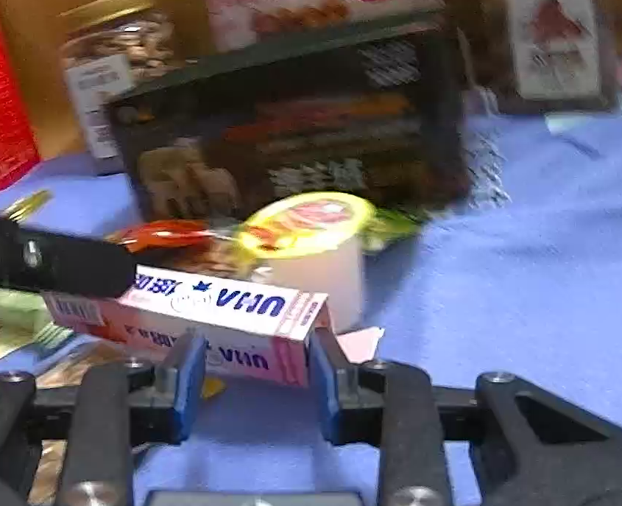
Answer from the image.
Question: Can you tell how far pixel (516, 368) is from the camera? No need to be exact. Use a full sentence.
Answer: The range from the camera to pixel (516, 368) is 16 cm.

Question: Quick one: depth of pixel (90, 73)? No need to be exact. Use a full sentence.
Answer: Seen from the camera, pixel (90, 73) lies at a depth of 42 cm.

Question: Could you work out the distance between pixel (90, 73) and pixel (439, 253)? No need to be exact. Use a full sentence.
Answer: Pixel (90, 73) and pixel (439, 253) sit about 35 cm from each other.

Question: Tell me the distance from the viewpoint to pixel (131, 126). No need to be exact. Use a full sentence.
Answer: The distance from the camera to pixel (131, 126) is 30 cm.

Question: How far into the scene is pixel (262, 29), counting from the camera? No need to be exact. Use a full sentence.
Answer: The camera depth at pixel (262, 29) is 39 cm.

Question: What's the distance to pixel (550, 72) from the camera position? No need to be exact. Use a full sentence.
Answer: The image puts pixel (550, 72) at a depth of 32 cm.

